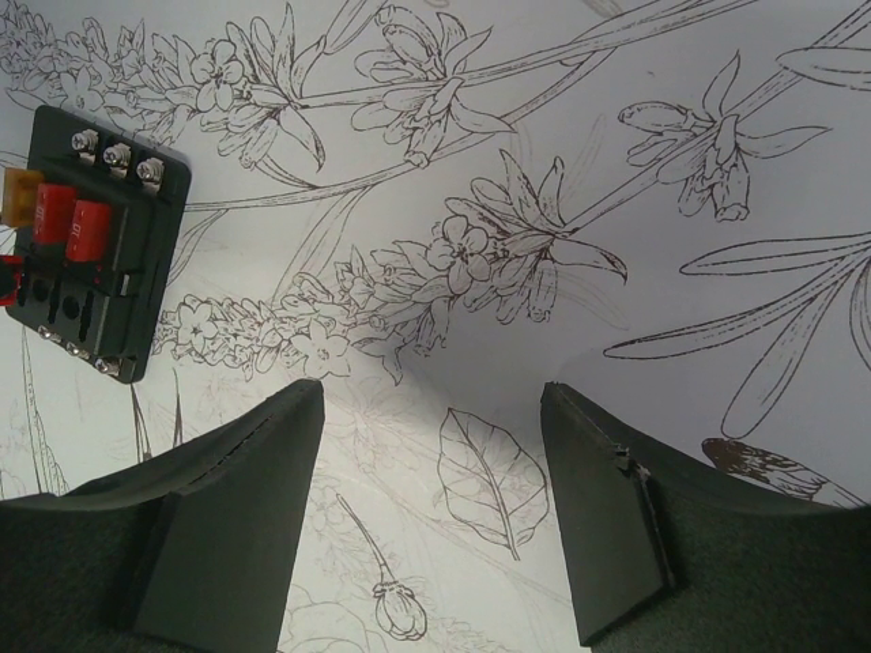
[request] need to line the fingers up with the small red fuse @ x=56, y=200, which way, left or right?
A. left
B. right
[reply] A
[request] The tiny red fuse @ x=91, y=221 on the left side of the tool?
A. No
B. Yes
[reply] B
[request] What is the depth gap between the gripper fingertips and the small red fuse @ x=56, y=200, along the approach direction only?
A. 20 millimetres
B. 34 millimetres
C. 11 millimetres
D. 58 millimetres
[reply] D
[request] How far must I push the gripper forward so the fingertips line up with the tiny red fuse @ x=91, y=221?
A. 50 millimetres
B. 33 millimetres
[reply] A
